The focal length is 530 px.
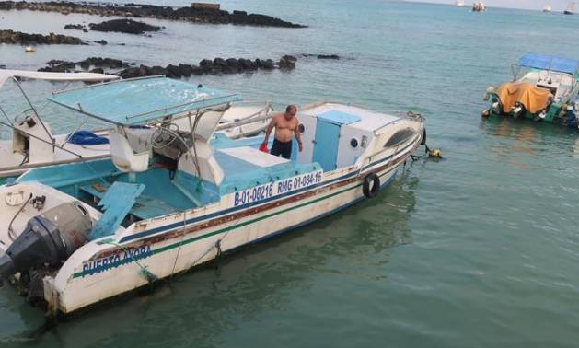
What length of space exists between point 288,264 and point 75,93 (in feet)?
17.3

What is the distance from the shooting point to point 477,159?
19362 mm

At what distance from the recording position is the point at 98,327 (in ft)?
26.8

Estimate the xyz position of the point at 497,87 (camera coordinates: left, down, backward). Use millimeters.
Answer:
(-11257, -4657, -28346)

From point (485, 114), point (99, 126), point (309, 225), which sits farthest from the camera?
point (485, 114)

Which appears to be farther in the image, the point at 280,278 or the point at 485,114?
the point at 485,114

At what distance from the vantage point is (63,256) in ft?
26.7

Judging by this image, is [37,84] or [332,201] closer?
[332,201]

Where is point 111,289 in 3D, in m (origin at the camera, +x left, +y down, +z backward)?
(2.87, 1.87, -8.52)

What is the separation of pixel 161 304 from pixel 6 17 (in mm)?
59884

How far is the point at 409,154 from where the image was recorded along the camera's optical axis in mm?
15397

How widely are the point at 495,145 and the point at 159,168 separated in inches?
611

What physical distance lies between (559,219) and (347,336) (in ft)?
28.0

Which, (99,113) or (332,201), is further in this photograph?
(332,201)

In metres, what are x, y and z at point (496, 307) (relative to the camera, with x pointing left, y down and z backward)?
(-3.83, 2.48, -9.72)

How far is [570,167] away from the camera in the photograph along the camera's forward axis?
19259 mm

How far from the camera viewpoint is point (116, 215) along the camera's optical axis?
878 cm

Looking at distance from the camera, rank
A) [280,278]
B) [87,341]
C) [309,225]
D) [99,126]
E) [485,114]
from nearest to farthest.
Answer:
[87,341] → [280,278] → [309,225] → [99,126] → [485,114]

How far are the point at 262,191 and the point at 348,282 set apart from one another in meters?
2.46

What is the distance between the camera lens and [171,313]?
878 cm

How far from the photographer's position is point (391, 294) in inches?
394

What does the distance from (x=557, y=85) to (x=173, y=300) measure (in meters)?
26.7

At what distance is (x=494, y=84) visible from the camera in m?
37.6
